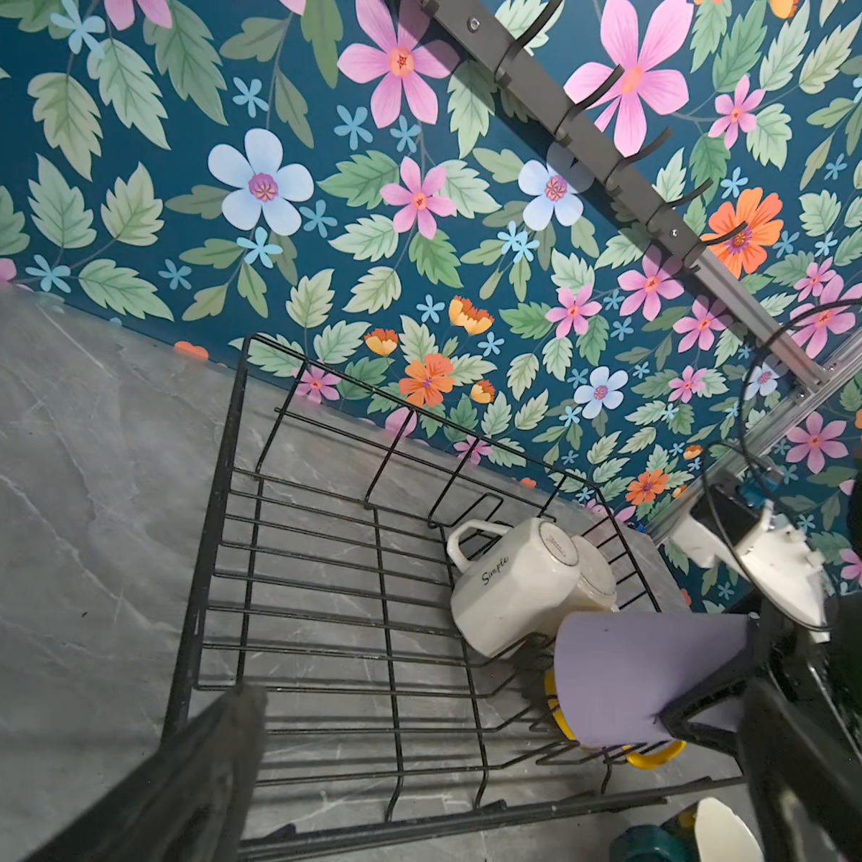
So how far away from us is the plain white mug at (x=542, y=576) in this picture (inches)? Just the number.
15.8
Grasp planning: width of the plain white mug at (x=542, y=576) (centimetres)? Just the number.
9.5
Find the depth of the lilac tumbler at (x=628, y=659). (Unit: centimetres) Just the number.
31.5
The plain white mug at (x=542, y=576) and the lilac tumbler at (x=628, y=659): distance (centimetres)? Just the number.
10.4
